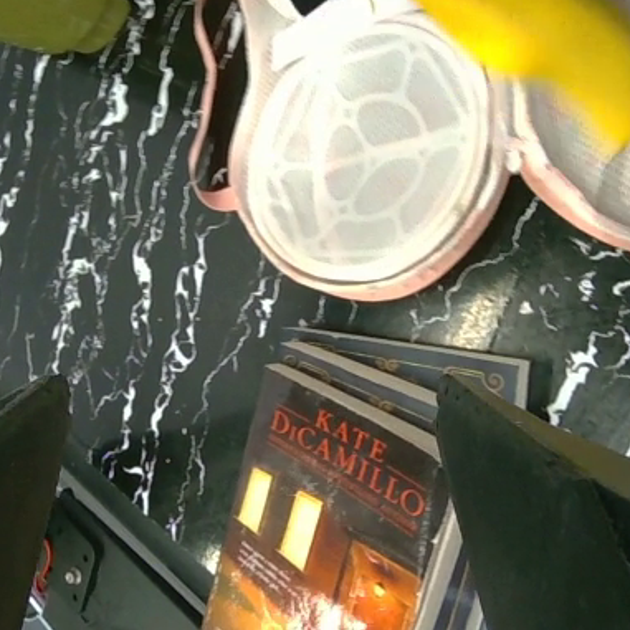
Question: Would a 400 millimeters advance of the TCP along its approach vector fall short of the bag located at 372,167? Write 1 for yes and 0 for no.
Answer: 0

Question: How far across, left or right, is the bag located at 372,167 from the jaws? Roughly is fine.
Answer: Roughly 71 millimeters right.

